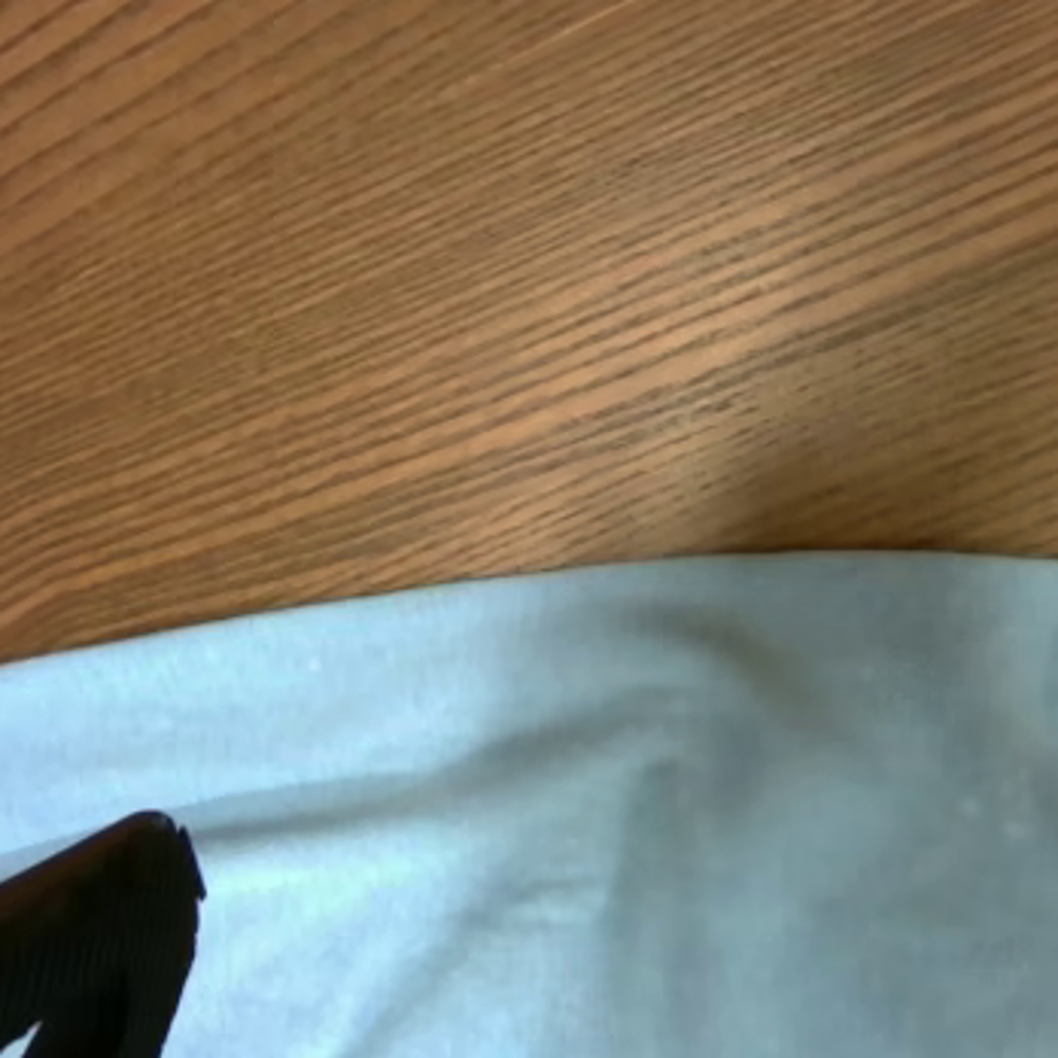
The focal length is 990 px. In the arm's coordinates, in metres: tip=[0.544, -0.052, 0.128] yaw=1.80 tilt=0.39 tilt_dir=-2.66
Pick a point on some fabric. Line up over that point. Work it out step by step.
Fabric: pixel (706, 804)
Spot straight below the gripper: (714, 630)
Error right in the image ≈ -0.001 m
Error up in the image ≈ -0.040 m
Image right, in the arm's axes = (cos(yaw), sin(yaw)) = (cos(1.80), sin(1.80)) = (-0.227, 0.974)
Image up, in the arm's axes = (-sin(yaw), cos(yaw)) = (-0.974, -0.227)
Move = error right × image right + error up × image up = -0.001 × (-0.227, 0.974) + (-0.040) × (-0.974, -0.227) = (0.039, 0.008) m
New position = tip + move = (0.544, -0.052) + (0.039, 0.008) = (0.583, -0.044) m
Length of the move = √(0.039² + 0.008²) = 0.040 m
Lined up already (within 0.02 m)? 0.040 ≥ 0.02, so no
